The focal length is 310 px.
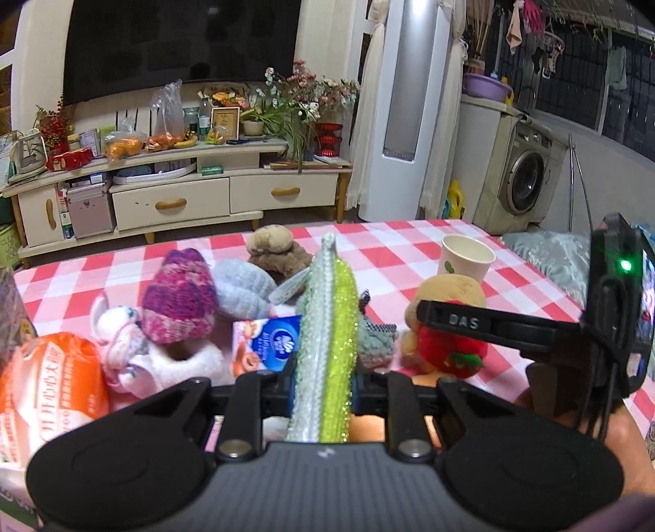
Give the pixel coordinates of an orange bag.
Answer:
(49, 381)

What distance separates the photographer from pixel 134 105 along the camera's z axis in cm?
104.4

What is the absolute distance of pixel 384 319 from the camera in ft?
1.087

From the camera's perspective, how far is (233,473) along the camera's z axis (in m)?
0.051

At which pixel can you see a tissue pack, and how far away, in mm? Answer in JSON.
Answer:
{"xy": [266, 344], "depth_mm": 224}

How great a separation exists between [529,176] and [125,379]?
2238mm

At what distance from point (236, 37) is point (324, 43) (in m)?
0.466

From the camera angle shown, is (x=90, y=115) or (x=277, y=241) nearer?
(x=277, y=241)

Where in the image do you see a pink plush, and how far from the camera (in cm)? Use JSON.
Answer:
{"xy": [123, 340], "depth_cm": 18.0}

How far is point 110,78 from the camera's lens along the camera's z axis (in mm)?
872

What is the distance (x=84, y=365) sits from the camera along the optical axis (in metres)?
0.160

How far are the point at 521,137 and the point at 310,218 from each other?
1363mm

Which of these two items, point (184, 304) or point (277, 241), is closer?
point (184, 304)

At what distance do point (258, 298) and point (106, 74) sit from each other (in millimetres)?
1480

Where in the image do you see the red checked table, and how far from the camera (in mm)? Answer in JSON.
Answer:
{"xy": [389, 250], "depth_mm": 472}

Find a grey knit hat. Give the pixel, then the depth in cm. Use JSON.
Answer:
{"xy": [242, 287], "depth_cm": 23.8}

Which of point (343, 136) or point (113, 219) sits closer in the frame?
point (113, 219)

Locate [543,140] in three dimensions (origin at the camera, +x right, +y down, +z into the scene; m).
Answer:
(1.440, -0.965, 1.468)

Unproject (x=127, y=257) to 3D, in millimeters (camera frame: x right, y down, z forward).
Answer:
(-288, -43, 374)

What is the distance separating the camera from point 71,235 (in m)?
0.997

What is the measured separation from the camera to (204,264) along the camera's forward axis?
229mm

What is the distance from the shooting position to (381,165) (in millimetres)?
1360

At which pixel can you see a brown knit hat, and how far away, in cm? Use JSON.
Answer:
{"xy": [274, 250], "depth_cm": 31.2}
